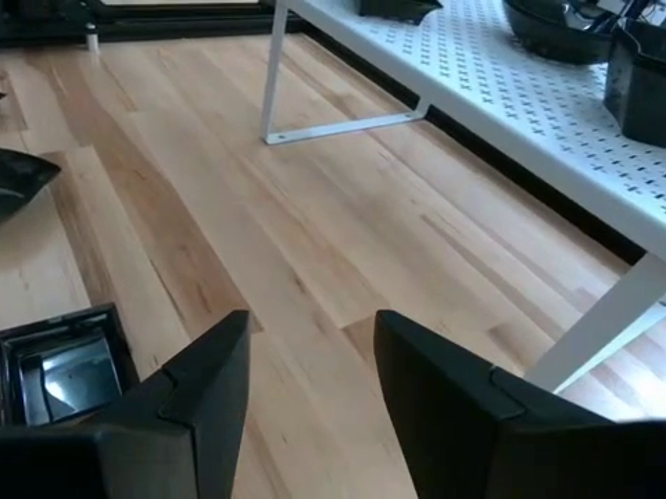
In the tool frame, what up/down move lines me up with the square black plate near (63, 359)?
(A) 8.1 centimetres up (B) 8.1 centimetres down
(B) 8.1 centimetres down
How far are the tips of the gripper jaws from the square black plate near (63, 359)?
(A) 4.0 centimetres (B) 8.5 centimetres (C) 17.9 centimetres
(C) 17.9 centimetres
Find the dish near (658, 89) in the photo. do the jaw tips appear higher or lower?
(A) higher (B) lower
(B) lower
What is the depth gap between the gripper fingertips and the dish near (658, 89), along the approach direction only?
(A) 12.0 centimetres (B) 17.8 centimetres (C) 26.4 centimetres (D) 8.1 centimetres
(A) 12.0 centimetres
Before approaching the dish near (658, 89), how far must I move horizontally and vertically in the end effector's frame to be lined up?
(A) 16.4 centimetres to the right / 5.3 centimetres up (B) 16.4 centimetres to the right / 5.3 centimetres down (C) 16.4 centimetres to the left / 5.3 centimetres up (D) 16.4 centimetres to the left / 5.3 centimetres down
(A) 16.4 centimetres to the right / 5.3 centimetres up
